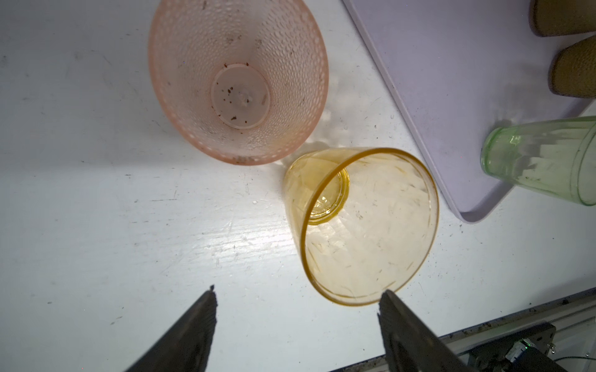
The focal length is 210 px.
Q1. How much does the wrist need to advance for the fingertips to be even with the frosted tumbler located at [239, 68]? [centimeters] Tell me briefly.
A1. 10.9 cm.

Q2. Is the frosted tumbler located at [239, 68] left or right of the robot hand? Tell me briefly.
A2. It's left for the frosted tumbler located at [239, 68].

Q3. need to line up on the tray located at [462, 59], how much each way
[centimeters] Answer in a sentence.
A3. Move 16.6 cm to the right and 9.5 cm up to align with the tray.

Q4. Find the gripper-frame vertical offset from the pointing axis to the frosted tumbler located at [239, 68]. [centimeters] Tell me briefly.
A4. Approximately 8.8 cm up.

